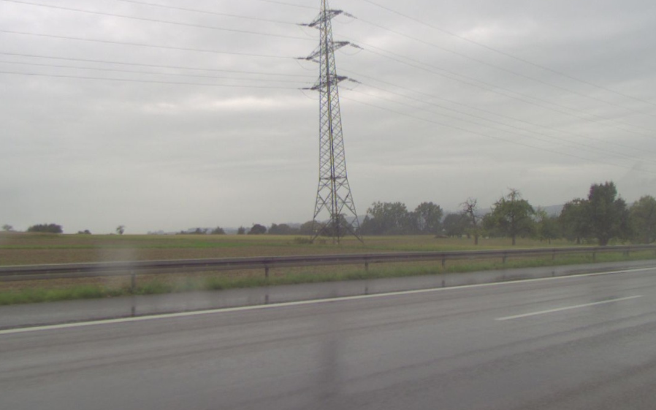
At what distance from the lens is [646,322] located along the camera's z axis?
960cm

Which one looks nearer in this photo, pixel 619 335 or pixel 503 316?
pixel 619 335

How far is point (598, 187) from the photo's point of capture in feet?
234

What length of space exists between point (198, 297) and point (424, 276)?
8.10 meters

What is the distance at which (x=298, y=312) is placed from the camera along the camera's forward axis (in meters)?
10.5

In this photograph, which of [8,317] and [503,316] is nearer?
[503,316]

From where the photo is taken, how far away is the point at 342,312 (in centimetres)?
1045

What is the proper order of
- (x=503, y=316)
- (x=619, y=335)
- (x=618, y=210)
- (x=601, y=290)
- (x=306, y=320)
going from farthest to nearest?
(x=618, y=210), (x=601, y=290), (x=503, y=316), (x=306, y=320), (x=619, y=335)

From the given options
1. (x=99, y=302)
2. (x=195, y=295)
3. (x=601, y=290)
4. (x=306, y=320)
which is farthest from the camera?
(x=601, y=290)

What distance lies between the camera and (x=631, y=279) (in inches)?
711

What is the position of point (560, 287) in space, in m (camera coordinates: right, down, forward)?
(5.65, 1.95, 15.08)

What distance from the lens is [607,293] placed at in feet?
46.1

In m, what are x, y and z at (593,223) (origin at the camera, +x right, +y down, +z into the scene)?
(30.21, 2.12, 70.92)

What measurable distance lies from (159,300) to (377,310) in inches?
181

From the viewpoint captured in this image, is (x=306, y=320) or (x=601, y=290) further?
(x=601, y=290)

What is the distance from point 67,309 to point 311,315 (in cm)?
458

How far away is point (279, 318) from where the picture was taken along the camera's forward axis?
32.0 feet

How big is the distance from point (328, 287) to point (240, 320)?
605 centimetres

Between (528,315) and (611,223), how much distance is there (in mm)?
66904

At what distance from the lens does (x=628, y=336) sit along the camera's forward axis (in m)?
8.35

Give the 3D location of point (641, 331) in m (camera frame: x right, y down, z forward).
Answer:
(4.47, 1.75, 8.85)

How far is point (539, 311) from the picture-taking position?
11002 mm

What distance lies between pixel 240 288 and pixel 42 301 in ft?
14.7
